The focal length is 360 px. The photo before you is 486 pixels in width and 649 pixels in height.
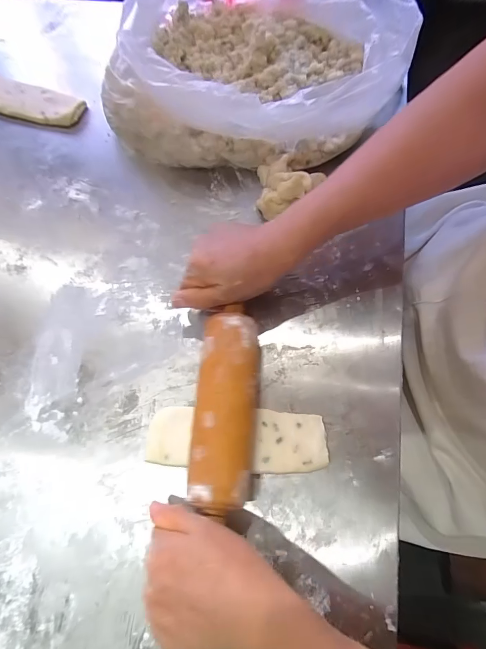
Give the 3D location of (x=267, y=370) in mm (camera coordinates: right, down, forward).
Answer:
(26, 50, 367)

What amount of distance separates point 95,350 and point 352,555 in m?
0.325

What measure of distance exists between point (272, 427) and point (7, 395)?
0.278 m

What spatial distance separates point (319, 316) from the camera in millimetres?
389

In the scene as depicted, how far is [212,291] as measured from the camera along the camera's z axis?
0.339 m

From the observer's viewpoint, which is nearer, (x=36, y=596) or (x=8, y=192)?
(x=36, y=596)

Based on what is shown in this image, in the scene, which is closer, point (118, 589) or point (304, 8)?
point (118, 589)

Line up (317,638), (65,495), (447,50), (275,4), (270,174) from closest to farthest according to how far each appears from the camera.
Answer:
(317,638), (65,495), (270,174), (275,4), (447,50)

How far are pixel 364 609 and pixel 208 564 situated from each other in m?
0.158

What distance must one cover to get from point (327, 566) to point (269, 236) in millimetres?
301

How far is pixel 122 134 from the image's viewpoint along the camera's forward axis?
1.539ft

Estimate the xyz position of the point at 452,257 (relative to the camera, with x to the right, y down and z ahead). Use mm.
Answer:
(228, -71, 389)

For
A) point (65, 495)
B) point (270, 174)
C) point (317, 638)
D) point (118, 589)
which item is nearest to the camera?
point (317, 638)

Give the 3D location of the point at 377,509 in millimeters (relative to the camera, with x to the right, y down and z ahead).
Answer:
(124, 171, 311)

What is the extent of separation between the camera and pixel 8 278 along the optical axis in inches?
16.81

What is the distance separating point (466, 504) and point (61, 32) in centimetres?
84.6

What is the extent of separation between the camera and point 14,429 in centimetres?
35.6

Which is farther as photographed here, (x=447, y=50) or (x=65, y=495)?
(x=447, y=50)

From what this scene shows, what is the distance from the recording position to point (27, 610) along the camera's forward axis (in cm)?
29.5

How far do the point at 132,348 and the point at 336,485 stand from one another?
25.2 cm

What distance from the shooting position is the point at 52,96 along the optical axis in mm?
521

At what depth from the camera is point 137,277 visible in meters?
0.422

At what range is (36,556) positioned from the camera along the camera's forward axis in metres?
0.311
